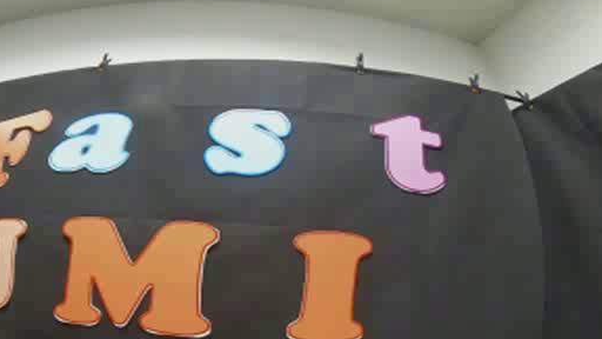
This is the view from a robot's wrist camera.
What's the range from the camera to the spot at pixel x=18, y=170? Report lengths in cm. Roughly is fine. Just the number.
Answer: 86
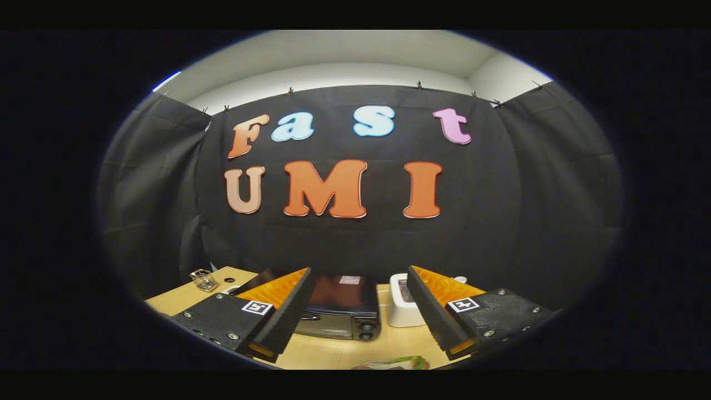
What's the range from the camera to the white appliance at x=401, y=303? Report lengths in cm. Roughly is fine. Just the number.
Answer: 39
